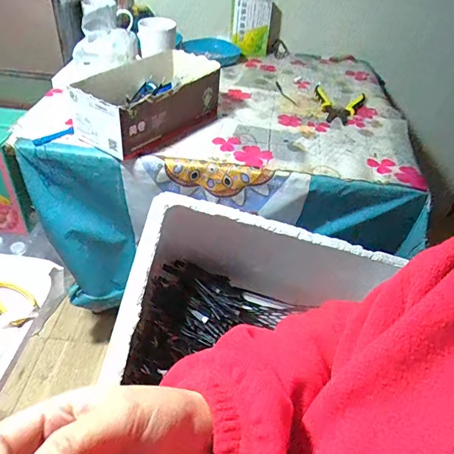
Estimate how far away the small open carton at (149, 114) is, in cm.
73.7
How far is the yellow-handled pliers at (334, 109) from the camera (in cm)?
88.8
